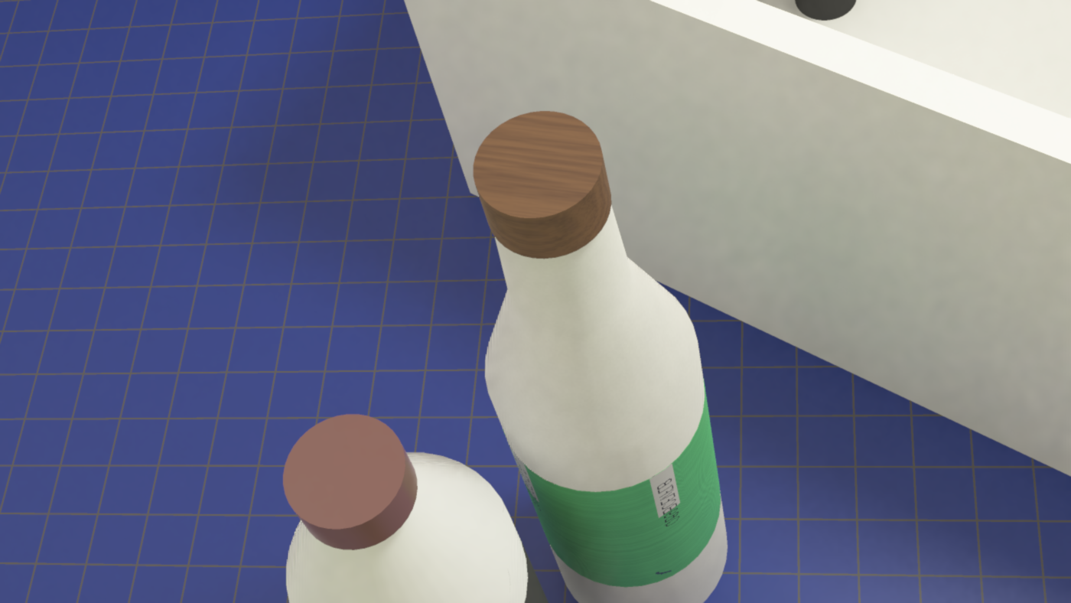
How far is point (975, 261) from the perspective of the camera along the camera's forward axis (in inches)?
18.43

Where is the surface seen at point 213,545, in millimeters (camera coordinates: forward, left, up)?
(580, 119, -90)

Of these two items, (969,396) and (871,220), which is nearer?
(871,220)

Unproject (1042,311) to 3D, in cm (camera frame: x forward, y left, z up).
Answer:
(46.9, -15.2, -0.3)

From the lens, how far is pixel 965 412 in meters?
0.55

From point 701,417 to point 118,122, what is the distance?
358 mm

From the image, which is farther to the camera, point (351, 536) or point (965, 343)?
point (965, 343)

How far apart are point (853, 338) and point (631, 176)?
0.10 metres

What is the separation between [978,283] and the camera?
477mm

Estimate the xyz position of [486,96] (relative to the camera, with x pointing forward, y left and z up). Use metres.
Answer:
(0.566, 0.018, 0.074)

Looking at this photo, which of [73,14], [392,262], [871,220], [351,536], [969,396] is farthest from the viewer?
[73,14]

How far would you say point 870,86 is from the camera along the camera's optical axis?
0.43m

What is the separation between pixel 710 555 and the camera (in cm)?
51.6

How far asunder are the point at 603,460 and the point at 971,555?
0.573ft

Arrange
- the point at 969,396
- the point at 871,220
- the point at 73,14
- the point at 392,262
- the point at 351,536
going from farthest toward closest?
the point at 73,14, the point at 392,262, the point at 969,396, the point at 871,220, the point at 351,536

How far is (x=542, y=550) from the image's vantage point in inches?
21.97

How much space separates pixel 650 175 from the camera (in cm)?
54.3

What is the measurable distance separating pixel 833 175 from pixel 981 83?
0.18m

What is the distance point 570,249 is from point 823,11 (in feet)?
1.08

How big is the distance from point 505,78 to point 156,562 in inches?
8.66

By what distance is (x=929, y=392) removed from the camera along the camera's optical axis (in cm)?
55.1

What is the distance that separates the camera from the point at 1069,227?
428mm

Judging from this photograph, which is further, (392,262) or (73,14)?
(73,14)
